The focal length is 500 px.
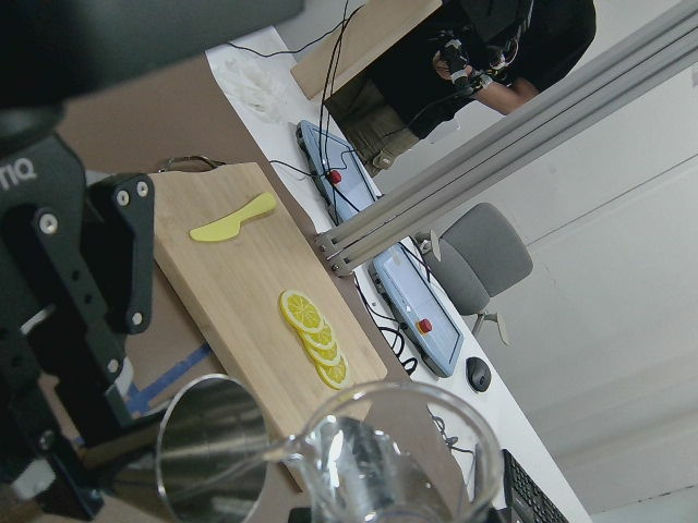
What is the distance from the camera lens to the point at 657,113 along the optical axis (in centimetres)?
218.0

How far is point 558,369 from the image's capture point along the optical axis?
2.657 m

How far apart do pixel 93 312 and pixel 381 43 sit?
48.04 inches

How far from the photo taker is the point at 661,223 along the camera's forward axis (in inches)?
90.65

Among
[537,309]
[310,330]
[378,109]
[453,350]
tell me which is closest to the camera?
[310,330]

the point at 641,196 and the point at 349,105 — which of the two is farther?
the point at 641,196

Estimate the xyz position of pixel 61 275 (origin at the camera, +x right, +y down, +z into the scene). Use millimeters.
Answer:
(-81, 4, 141)

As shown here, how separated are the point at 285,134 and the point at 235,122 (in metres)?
0.389

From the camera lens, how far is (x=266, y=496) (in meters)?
0.425

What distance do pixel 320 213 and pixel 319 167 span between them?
11.6 cm

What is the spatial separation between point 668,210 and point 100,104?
245.0 cm

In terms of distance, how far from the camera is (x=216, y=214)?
533 millimetres

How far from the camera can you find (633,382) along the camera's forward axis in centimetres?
255.1

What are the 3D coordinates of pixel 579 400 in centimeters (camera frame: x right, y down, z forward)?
(121.3, 74.5, 266.7)

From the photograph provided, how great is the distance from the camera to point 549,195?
2414 millimetres

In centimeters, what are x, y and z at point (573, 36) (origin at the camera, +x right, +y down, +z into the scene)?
(66.3, -66.6, 149.7)

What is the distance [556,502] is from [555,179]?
154.7cm

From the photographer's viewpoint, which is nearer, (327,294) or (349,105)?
(327,294)

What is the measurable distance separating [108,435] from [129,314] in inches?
1.69

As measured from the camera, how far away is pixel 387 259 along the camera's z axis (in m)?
1.113

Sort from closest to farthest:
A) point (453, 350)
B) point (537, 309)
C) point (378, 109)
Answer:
point (453, 350), point (378, 109), point (537, 309)

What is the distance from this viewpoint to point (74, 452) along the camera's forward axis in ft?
0.531

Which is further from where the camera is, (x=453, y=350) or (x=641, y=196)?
(x=641, y=196)
